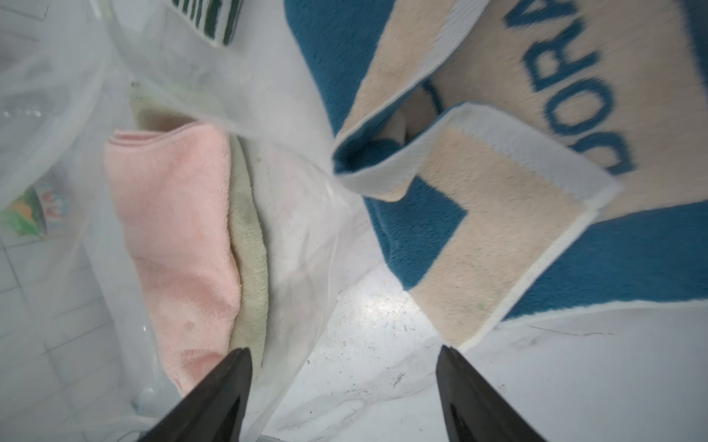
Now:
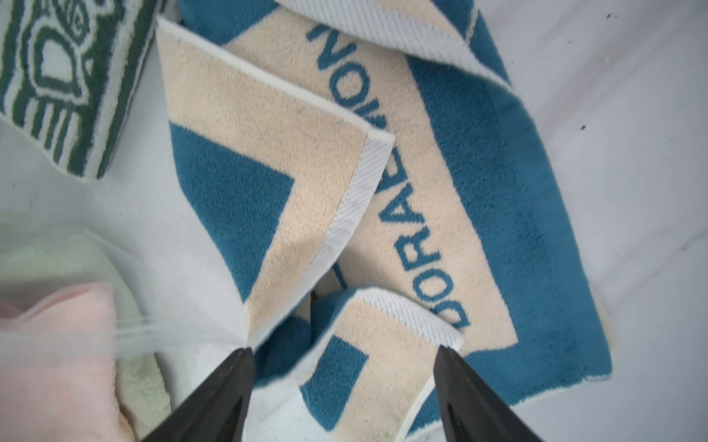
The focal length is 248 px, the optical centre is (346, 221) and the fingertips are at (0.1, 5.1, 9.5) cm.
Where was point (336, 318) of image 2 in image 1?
[426, 147]
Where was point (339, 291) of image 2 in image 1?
[434, 118]
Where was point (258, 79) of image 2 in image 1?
out of view
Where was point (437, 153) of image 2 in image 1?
out of view
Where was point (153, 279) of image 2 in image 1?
[259, 140]
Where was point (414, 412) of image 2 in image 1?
[523, 286]
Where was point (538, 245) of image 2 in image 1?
out of view
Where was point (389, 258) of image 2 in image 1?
[512, 78]
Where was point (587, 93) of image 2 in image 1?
out of view
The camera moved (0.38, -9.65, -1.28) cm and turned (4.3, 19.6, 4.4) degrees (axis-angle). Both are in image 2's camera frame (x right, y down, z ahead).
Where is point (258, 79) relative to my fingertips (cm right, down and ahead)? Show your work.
Same point in image 1: out of view, so can't triangulate
Estimated depth ≈ 16.0 cm
Right of the camera ≈ -5.7 cm
Down from the camera ≈ -8.5 cm
From the fingertips = (right, down, depth) - fingertips = (-5.7, -8.5, 16.0) - (0.1, 5.1, 9.5) = (-5.8, -13.6, 6.5) cm
Between the fingers? no
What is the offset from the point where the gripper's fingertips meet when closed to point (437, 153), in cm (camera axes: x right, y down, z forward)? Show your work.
Same point in image 1: out of view, so can't triangulate
Estimated depth ≈ 16.4 cm
Right of the camera ≈ 6.0 cm
Down from the camera ≈ -4.2 cm
From the fingertips = (right, down, depth) - fingertips = (6.0, -4.2, 16.4) - (0.1, 5.1, 9.5) = (5.9, -9.3, 6.9) cm
Between the fingers? no
